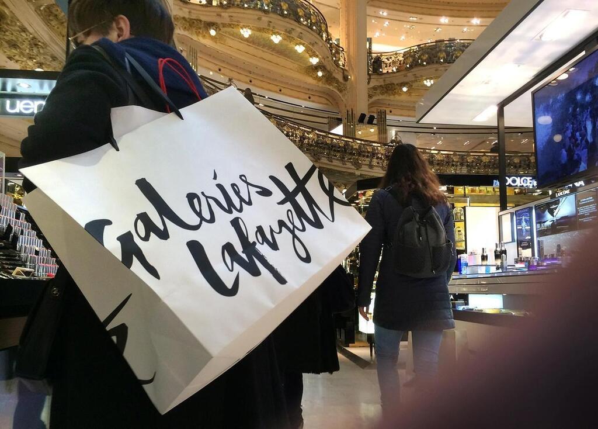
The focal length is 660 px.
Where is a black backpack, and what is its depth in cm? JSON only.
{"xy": [420, 243], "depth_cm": 281.3}
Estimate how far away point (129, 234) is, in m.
1.423
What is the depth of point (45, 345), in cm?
155.2
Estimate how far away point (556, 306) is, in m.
1.062
